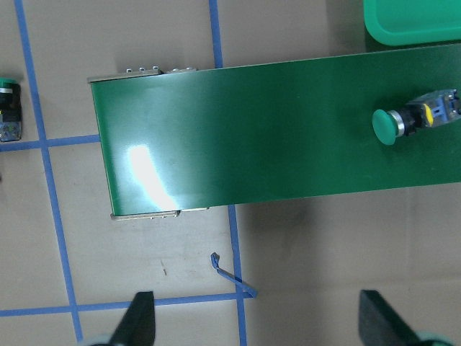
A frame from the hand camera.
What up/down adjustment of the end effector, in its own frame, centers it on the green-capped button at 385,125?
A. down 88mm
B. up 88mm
B. up 88mm

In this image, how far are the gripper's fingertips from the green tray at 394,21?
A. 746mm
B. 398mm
B. 398mm

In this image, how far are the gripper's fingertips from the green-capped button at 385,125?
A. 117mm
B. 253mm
B. 253mm

